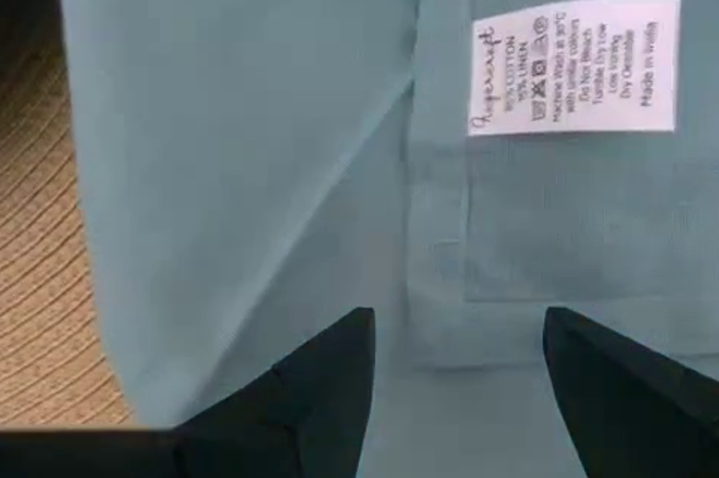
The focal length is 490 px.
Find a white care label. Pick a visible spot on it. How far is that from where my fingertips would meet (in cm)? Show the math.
Where the fingertips would meet: at (461, 325), depth ~ 10.9 cm
White care label: at (571, 59), depth ~ 11.8 cm
Forward = object depth - fingertip depth = 11.8 - 10.9 = 0.9 cm
Right of the fingertips ~ 2.8 cm
Down from the fingertips ~ -6.3 cm
Straight-line distance = sqrt(forward**2 + right**2 + down**2) = sqrt(0.9**2 + 2.8**2 + (-6.3)**2) = 7.0 cm
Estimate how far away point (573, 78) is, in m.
0.118
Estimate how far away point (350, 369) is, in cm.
8.1
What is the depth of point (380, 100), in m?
0.122
